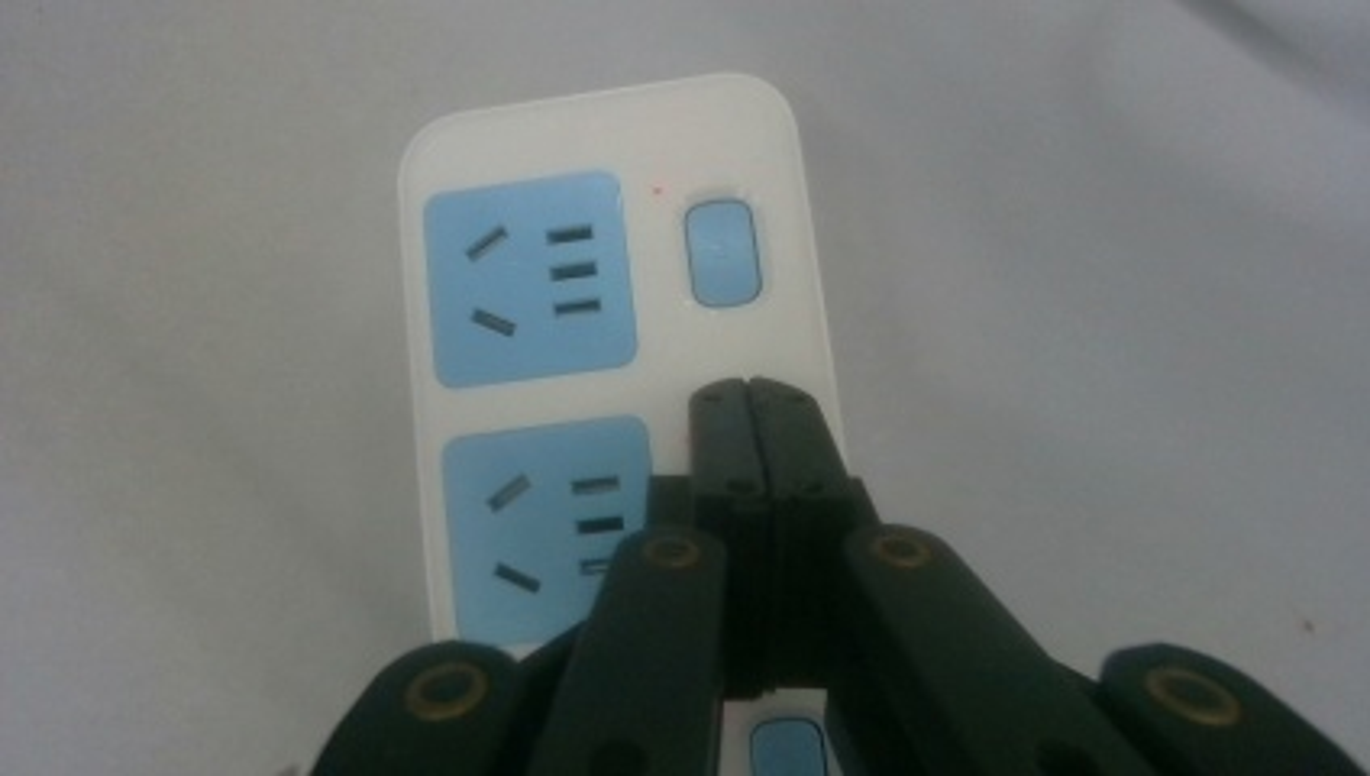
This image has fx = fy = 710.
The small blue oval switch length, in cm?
around 1.8 centimetres
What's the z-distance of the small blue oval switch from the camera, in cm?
around 11.6 centimetres
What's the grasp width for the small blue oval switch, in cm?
around 1.1 centimetres
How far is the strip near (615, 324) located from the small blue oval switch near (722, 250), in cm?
around 2.1 centimetres
